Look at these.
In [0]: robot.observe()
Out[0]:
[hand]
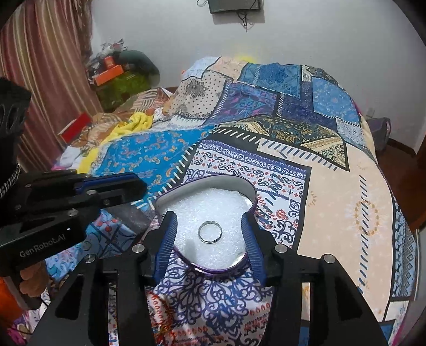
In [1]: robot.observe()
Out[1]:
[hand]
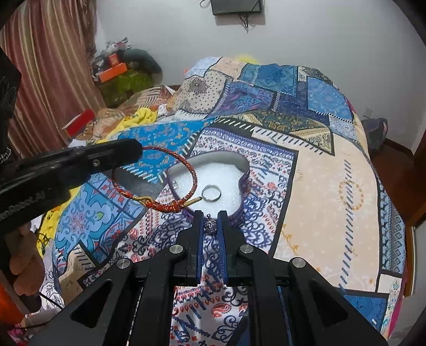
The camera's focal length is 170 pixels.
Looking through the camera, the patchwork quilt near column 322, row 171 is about 226mm away.
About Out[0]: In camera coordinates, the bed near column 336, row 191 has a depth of 187mm.
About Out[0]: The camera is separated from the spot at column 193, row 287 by 127mm.
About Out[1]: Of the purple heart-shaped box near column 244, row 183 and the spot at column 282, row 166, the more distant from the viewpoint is the spot at column 282, row 166.
